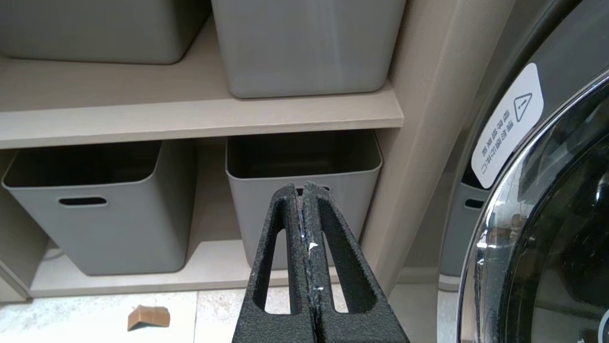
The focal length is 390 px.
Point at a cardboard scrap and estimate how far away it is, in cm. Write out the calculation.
Location: (146, 316)
Endpoints: (128, 318), (169, 314)
Size in the image = sqrt((169 - 128)**2 + (318 - 314)**2) = 41 px
True size ~ 8.7 cm
Distance from the camera = focal length * true size / size in the image = 390 * 8.7 / 41 = 82.8 cm
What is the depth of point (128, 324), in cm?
81.0
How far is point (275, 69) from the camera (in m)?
0.52
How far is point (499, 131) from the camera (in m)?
0.29
